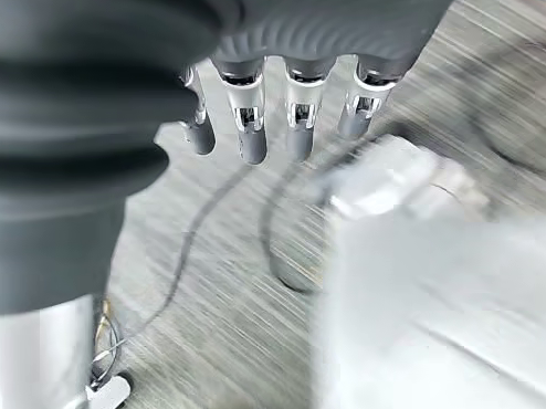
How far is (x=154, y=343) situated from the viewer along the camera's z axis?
841mm

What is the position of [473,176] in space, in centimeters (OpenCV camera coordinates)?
(32.5, -4.5, 56.6)

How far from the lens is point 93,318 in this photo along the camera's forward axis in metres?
0.073

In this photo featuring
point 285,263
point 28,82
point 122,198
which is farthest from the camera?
point 285,263

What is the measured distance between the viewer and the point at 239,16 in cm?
6.6

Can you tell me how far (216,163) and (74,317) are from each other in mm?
643

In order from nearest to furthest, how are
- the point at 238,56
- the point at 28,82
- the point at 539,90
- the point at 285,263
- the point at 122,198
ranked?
the point at 28,82, the point at 122,198, the point at 238,56, the point at 539,90, the point at 285,263

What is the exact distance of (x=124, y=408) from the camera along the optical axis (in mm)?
916

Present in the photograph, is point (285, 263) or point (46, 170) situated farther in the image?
point (285, 263)

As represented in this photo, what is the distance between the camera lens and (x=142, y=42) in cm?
5.2

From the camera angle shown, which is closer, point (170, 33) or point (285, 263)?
point (170, 33)

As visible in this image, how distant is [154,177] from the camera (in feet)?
0.232

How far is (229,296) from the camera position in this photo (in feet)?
2.462

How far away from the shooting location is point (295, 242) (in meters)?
0.681

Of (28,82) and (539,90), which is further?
(539,90)

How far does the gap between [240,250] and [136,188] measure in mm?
663

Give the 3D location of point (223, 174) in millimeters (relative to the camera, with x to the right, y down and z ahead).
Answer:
(-98, -60, 696)

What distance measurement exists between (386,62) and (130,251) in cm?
80.3

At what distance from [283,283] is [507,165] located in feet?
1.447

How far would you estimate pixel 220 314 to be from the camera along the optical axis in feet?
2.519

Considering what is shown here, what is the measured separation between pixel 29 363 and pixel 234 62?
92 mm

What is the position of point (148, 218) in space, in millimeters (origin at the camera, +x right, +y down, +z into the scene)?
(-276, 31, 772)

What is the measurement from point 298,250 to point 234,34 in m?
0.620
